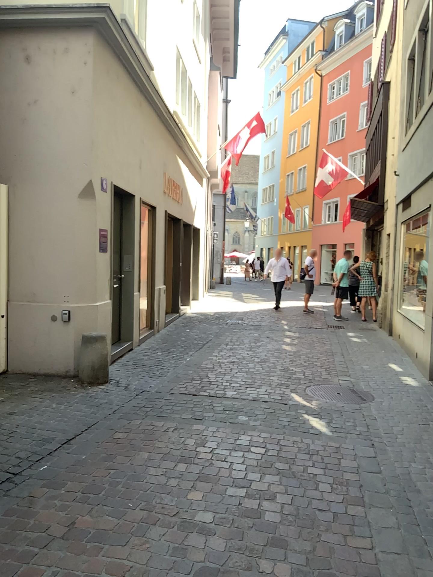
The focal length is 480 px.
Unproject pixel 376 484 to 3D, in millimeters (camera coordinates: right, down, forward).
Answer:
(1031, 1281, 3127)

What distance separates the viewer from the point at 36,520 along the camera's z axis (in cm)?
254

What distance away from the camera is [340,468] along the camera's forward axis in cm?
334

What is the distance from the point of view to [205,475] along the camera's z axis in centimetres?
313

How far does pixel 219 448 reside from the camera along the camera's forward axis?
11.8 feet

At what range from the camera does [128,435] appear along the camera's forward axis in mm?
3783

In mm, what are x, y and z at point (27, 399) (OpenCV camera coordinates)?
(-1832, 1080, 4648)

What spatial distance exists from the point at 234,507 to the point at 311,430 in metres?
1.49

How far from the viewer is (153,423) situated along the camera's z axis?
4066 mm

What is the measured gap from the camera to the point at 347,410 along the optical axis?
4.65m

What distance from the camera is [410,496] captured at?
2996 mm

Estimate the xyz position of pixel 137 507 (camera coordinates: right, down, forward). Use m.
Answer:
(-0.45, 1.23, 2.69)

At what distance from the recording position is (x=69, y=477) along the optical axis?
120 inches

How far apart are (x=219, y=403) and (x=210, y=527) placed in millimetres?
2192
